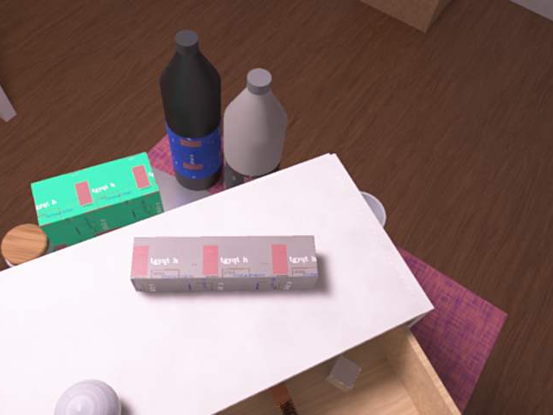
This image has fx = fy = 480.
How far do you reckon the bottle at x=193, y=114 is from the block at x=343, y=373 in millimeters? 399
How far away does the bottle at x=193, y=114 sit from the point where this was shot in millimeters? 681
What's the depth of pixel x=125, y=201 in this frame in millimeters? 614
